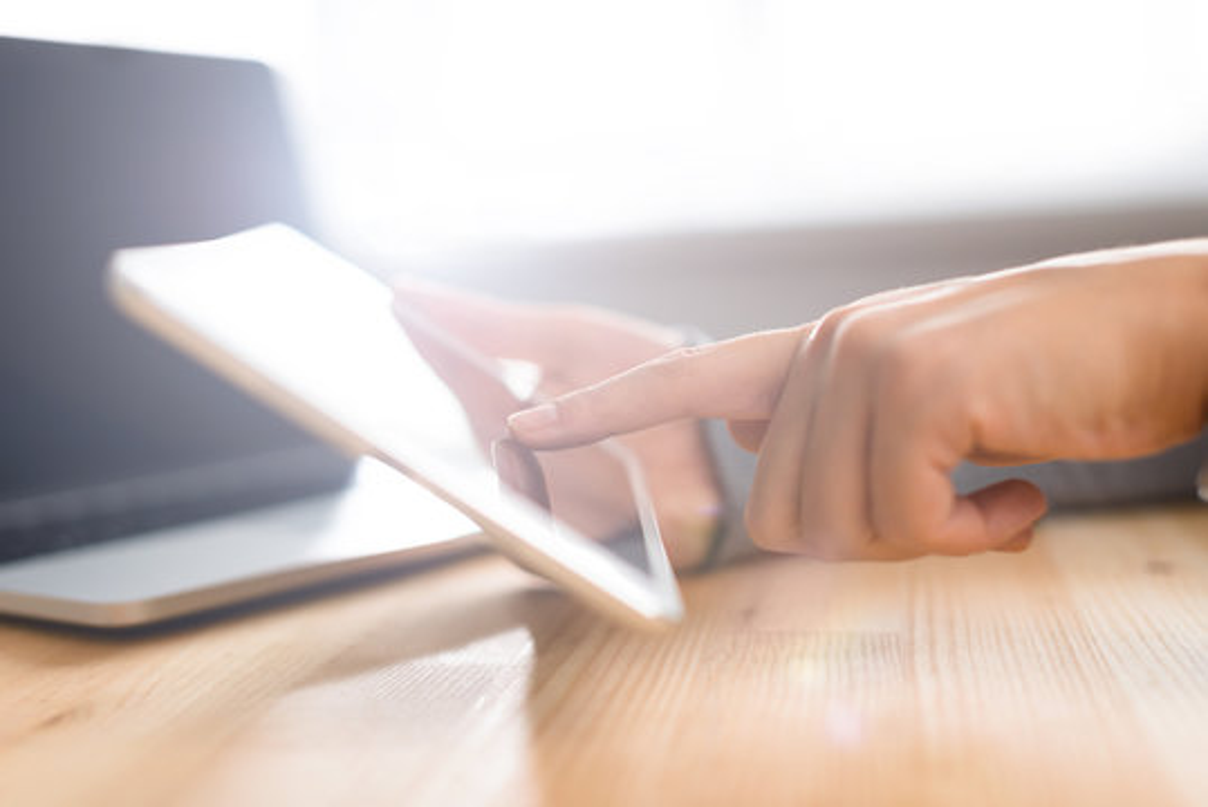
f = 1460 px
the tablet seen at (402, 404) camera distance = 44.4 cm
